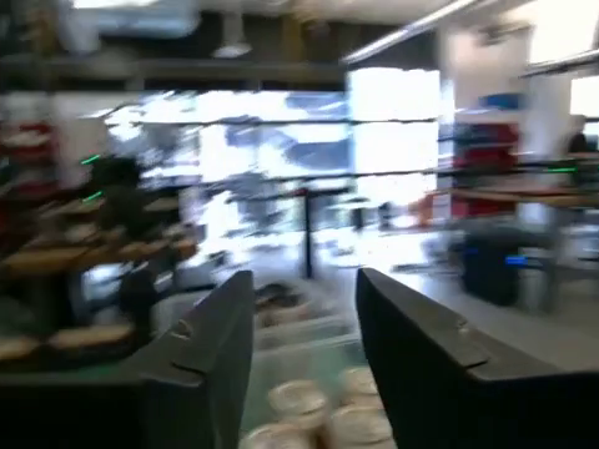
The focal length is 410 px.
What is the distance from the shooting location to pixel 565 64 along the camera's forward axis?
353.1 centimetres

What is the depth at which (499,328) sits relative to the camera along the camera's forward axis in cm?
263.8

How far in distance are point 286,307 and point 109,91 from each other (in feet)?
11.625

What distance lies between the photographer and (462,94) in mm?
3840

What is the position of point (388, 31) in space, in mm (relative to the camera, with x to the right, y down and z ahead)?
(850, -1856, 3950)

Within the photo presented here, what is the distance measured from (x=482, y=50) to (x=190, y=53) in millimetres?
2636

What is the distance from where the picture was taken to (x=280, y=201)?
12.536 ft

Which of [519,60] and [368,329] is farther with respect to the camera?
[519,60]

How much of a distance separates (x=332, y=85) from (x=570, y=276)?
2.550 meters

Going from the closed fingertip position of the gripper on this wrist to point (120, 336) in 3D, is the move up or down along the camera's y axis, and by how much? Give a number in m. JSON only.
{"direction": "down", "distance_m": 0.192}

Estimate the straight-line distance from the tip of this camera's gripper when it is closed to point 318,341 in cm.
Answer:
38.1

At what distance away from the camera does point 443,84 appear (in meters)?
3.998

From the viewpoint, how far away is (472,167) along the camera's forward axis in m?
3.729

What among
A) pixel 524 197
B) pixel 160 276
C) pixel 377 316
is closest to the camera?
pixel 377 316

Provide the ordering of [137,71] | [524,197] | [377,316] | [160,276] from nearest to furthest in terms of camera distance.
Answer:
1. [377,316]
2. [160,276]
3. [524,197]
4. [137,71]

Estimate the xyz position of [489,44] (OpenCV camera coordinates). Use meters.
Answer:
(1.698, -1.617, 3.726)

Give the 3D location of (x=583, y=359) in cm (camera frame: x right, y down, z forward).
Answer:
(152.1, 72.9, 226.3)

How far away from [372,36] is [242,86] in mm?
1352

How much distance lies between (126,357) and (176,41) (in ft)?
11.361

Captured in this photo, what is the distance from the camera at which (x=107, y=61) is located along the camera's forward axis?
3.399m

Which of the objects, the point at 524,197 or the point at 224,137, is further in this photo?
the point at 224,137

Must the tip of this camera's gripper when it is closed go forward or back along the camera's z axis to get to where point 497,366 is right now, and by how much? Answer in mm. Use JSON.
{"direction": "back", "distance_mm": 48}

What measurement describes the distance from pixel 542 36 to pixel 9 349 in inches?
168.94

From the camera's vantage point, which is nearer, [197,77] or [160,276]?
[160,276]

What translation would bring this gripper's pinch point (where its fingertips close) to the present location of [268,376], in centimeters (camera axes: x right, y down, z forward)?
(-3.8, 14.7, 33.1)

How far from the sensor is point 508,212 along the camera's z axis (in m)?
3.419

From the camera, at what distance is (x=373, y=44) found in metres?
3.941
